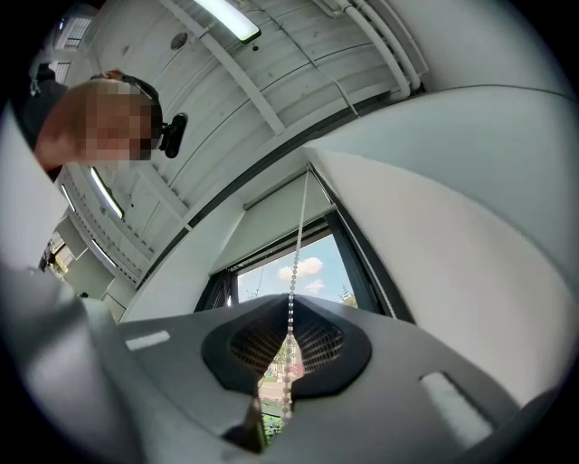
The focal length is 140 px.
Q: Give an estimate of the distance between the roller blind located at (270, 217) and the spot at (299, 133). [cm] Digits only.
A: 83.4
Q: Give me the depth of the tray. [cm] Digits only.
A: no tray in view
